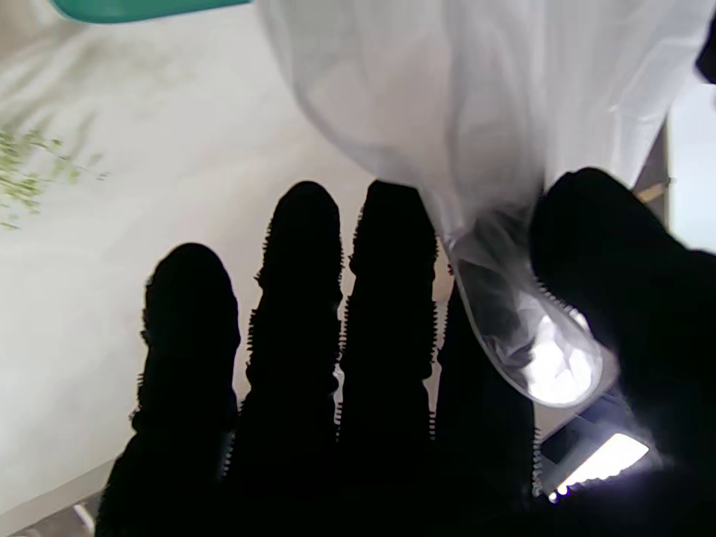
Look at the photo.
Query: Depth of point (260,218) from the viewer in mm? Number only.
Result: 631
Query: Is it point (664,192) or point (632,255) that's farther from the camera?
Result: point (664,192)
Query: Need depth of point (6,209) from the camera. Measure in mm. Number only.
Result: 497
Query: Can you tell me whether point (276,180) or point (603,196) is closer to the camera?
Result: point (603,196)
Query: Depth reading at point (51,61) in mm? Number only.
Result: 481
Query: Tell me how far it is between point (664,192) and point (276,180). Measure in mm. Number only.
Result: 1072
